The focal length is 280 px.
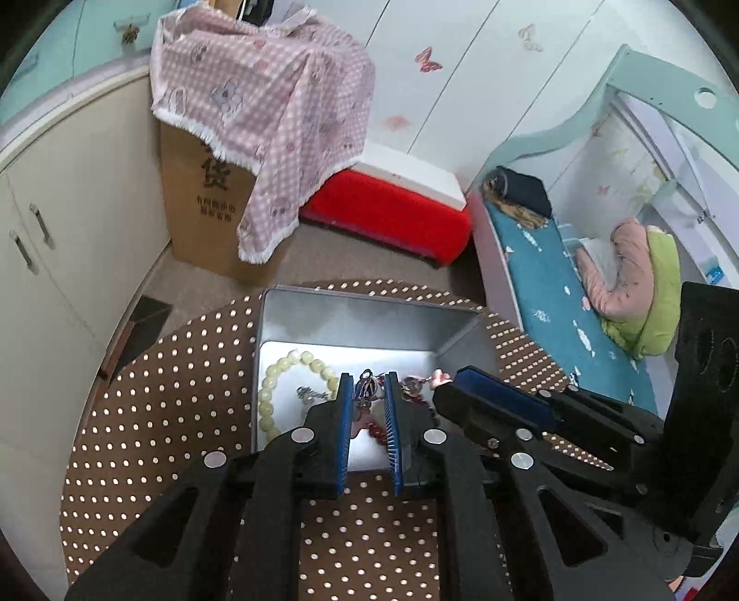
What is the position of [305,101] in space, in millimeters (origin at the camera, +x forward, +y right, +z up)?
(498, -144, 464)

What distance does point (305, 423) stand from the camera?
0.089 meters

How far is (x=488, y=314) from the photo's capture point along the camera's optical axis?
296 millimetres

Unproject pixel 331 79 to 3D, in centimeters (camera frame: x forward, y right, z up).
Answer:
(56.2, -10.3, 60.1)

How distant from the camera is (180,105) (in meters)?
0.454

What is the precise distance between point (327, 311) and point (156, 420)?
136mm

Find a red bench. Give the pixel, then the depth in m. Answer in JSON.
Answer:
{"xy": [388, 213], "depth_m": 1.186}

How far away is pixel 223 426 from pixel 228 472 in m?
0.110

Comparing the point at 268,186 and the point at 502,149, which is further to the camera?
the point at 502,149

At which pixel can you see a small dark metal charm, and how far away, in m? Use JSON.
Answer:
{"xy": [366, 386], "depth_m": 0.138}

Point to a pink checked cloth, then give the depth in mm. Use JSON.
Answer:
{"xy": [263, 102], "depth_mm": 462}

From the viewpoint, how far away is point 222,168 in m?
0.656

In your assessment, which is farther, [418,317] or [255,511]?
[418,317]

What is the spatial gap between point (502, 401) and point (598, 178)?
1.795m

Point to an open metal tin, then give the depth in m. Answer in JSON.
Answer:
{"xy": [370, 324], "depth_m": 0.186}

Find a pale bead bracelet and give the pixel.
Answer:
[267, 392]

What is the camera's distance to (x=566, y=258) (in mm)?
1219

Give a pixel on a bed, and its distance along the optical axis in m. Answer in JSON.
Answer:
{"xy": [554, 287], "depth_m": 0.994}

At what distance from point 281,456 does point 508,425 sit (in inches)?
3.58

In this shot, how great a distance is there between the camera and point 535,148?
1.102 meters

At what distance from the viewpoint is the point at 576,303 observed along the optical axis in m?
1.013

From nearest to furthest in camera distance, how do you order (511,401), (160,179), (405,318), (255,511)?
1. (255,511)
2. (511,401)
3. (405,318)
4. (160,179)

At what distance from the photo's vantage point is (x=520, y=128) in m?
1.058
